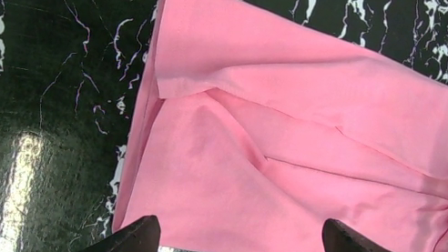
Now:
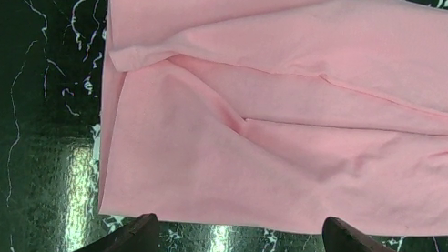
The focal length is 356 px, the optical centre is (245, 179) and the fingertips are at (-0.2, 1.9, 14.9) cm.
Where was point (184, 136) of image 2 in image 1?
[209, 167]
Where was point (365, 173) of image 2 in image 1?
[362, 220]
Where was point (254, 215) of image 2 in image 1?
[261, 250]
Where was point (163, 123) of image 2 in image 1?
[191, 152]
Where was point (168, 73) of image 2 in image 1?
[203, 104]
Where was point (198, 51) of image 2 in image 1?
[235, 88]
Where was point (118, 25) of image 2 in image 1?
[163, 50]
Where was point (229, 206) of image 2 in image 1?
[239, 240]
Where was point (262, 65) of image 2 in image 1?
[288, 110]
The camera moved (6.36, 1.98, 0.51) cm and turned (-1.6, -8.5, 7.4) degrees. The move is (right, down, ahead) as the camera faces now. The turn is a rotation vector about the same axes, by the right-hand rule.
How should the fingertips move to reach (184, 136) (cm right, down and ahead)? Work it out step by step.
Match in image 1: (209, 167)
Lens distortion: small
With the camera's turn undone = (209, 167) rotated by (1.6, 8.5, -7.4) degrees = (260, 158)
Disparity in x = 260 − 184 = 76 px
Pixels from centre = 260 − 245 = 15 px
Depth = (focal length × move right − pixels from centre × move ahead) ÷ disparity = (356 × 6.36 − 15 × 0.51) ÷ 76 = (2264.16 − 7.65) ÷ 76 = 2256.51 ÷ 76 = 29.7 cm
Right of the camera = (x − centre x) × depth ÷ focal length = (184 − 245) × 29.7 ÷ 356 = -5.1 cm
Down from the camera = (y − centre y) × depth ÷ focal length = (136 − 179) × 29.7 ÷ 356 = -3.6 cm
From the fingertips = (right, down, depth) − fingertips = (-5.1, -3.6, 29.7) − (-0.2, 1.9, 14.9) = (-4.9, -5.5, 14.8) cm
Would closing now pinch that exact spot? no
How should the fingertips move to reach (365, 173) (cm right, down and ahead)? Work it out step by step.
Match in image 1: (362, 220)
Lens distortion: small
With the camera's turn undone = (362, 220) rotated by (1.6, 8.5, -7.4) degrees = (428, 192)
Disparity in x = 428 − 365 = 63 px
Pixels from centre = 428 − 245 = 183 px
Depth = (focal length × move right − pixels from centre × move ahead) ÷ disparity = (356 × 6.36 − 183 × 0.51) ÷ 63 = (2264.16 − 93.33) ÷ 63 = 2170.83 ÷ 63 = 34.5 cm
Right of the camera = (x − centre x) × depth ÷ focal length = (365 − 245) × 34.5 ÷ 356 = 11.6 cm
Down from the camera = (y − centre y) × depth ÷ focal length = (173 − 179) × 34.5 ÷ 356 = -0.6 cm
From the fingertips = (right, down, depth) − fingertips = (11.6, -0.6, 34.5) − (-0.2, 1.9, 14.9) = (11.8, -2.5, 19.6) cm
Would closing now pinch that exact spot? no
